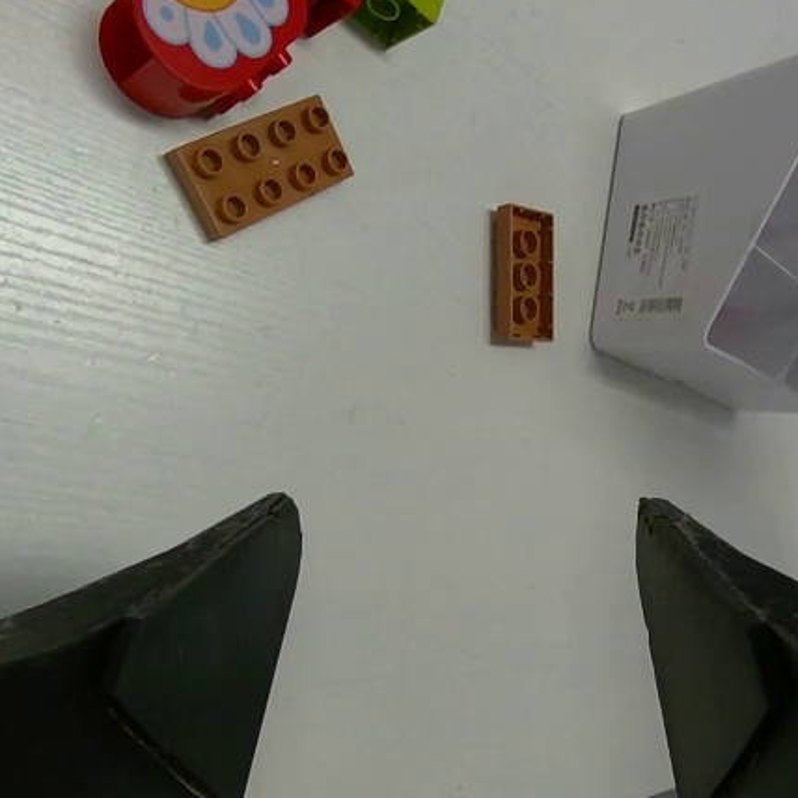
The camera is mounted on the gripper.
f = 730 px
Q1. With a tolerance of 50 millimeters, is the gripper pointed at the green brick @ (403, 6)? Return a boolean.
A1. True

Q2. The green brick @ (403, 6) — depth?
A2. 279 millimeters

